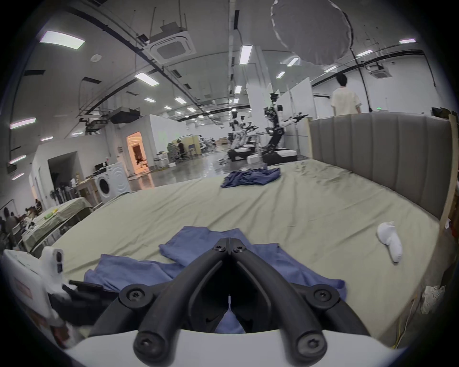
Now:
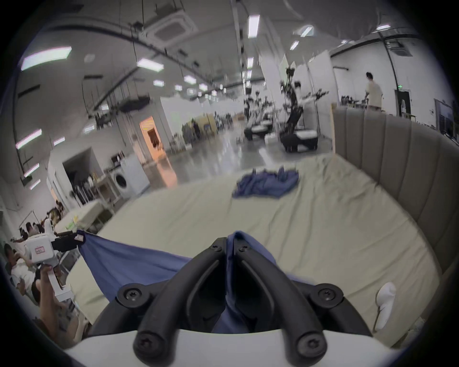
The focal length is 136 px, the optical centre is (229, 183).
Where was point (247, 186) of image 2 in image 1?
[234, 178]
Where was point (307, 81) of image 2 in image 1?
[289, 108]
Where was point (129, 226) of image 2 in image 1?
[113, 215]
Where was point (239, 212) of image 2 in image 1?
[228, 196]
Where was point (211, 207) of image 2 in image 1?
[200, 195]
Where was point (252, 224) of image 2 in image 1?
[240, 202]
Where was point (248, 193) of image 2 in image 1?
[236, 183]
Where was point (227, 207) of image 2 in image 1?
[216, 194]
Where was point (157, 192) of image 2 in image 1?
[144, 191]
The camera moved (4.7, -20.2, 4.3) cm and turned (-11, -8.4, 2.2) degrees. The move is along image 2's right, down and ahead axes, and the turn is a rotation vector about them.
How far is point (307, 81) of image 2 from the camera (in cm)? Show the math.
Match in image 1: (289, 108)
Lens distortion: too large to triangulate
Depth ≈ 227.3 cm
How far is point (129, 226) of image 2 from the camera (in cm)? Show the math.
Match in image 1: (113, 215)
Lens distortion: too large to triangulate
Depth ≈ 74.9 cm
